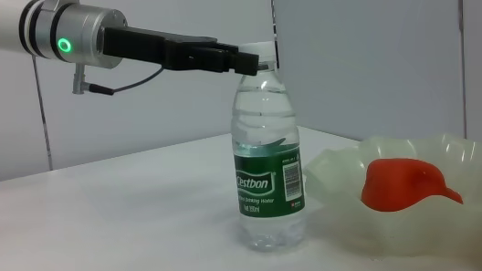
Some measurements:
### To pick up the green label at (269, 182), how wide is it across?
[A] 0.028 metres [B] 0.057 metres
B

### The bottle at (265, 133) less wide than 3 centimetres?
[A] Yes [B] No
B

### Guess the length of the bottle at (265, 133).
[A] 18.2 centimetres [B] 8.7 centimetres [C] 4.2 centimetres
A

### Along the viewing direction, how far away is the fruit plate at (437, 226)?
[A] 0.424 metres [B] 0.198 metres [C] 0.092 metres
A

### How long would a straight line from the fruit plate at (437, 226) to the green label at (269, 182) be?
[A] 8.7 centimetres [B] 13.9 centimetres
B

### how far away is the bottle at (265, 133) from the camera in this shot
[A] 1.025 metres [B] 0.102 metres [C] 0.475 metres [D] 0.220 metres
C

